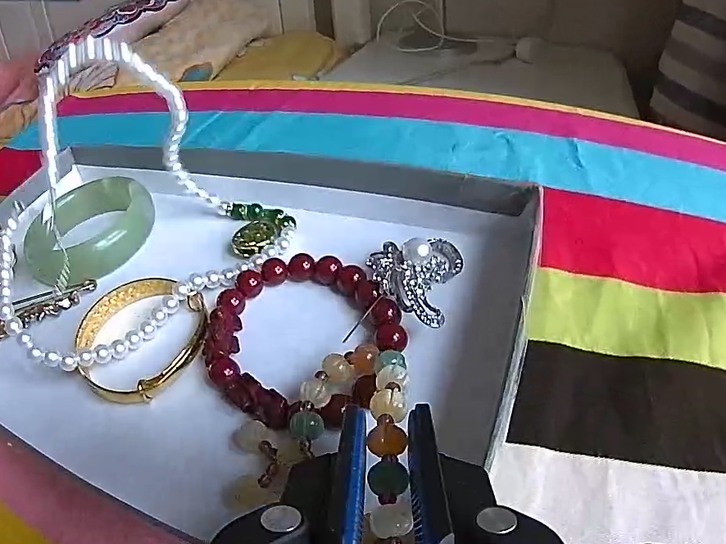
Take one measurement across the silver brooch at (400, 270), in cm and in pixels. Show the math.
Actual span ≈ 2.9 cm
Edge pixels: (368, 260), (437, 283)
Span in the image = √((437 − 368)² + (283 − 260)²) = 73 px
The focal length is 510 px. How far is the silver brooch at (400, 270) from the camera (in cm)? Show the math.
Depth = focal length × actual span ÷ span in the image = 510 × 2.9 ÷ 73 = 20.3 cm
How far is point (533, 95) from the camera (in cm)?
69.0
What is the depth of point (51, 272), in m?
0.210
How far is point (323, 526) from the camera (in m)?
0.077
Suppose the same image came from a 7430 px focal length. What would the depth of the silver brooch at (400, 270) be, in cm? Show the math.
Depth = focal length × actual span ÷ span in the image = 7430 × 2.9 ÷ 73 = 295.2 cm
